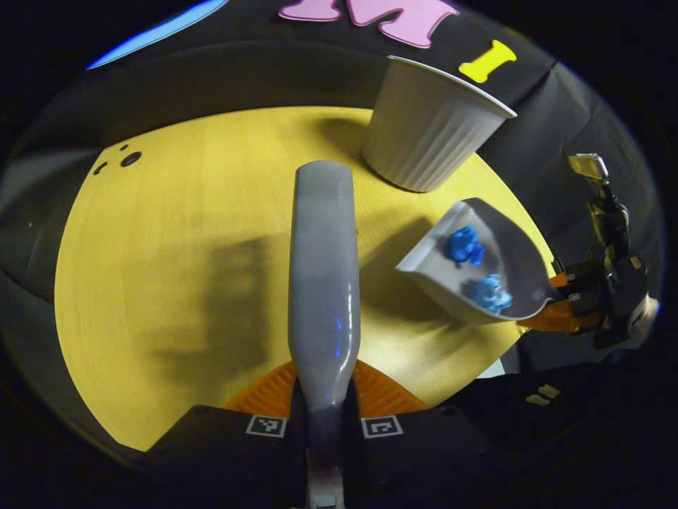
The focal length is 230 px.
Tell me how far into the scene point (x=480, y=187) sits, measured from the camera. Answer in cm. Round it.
Roughly 41 centimeters.

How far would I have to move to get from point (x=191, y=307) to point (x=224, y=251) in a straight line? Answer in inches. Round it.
Roughly 3 inches.

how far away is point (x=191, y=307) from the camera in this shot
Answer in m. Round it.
Roughly 0.20 meters.

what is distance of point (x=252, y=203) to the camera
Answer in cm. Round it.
Roughly 27 centimeters.

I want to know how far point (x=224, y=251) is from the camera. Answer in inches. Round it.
Roughly 9 inches.

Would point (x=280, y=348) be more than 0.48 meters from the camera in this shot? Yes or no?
No.

